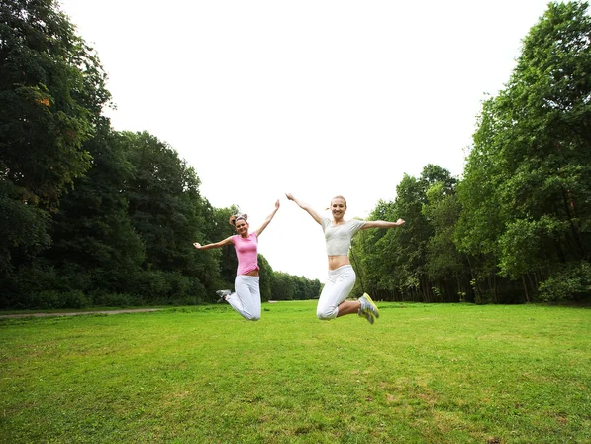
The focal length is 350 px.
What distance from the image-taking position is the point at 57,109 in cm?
1839

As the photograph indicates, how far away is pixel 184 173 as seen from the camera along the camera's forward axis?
4555 centimetres

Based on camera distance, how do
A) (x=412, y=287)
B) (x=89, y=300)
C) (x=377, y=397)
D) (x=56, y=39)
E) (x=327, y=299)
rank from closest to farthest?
(x=327, y=299) < (x=377, y=397) < (x=56, y=39) < (x=89, y=300) < (x=412, y=287)

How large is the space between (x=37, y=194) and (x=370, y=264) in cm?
4125

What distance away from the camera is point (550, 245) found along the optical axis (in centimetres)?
2488

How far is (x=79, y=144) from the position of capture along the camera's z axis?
59.9 feet

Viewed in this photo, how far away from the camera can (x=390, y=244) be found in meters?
48.0

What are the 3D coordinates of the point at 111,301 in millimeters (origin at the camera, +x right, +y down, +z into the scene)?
(-14919, 6461, 28629)

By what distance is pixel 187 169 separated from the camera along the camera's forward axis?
47.3 metres

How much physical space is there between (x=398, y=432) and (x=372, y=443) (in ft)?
1.87

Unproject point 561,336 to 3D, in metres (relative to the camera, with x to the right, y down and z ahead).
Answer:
(9.11, 3.92, 12.07)

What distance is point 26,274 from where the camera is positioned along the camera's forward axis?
2271 centimetres

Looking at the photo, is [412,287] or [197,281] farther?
[412,287]

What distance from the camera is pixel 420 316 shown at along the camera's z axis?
2250 centimetres

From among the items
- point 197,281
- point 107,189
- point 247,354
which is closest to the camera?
point 247,354

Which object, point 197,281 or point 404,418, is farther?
point 197,281

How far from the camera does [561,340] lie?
37.4 ft

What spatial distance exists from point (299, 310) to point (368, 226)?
2809 cm

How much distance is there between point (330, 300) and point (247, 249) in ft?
5.55

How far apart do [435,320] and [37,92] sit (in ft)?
73.9

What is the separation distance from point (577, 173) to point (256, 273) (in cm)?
2248

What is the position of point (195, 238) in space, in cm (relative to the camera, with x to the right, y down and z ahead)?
(-1241, 203, 4383)
